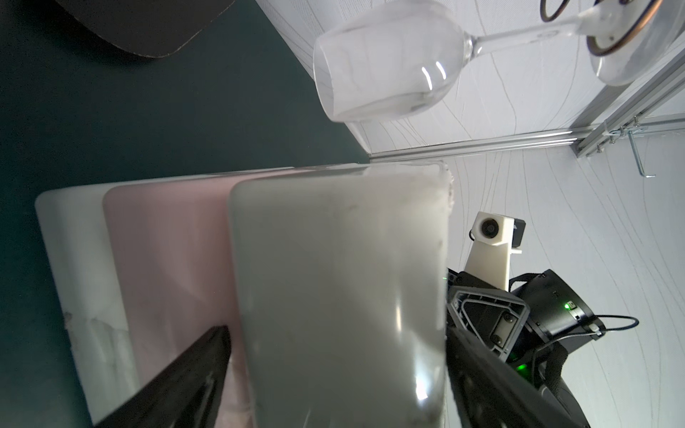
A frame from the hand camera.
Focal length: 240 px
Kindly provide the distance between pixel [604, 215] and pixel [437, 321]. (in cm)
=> 79.6
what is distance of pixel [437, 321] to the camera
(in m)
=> 0.080
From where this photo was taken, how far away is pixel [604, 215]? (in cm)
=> 58.5
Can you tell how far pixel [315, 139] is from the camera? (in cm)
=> 44.3
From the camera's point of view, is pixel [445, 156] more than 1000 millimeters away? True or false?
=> False.
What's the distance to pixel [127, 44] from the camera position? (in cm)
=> 17.6
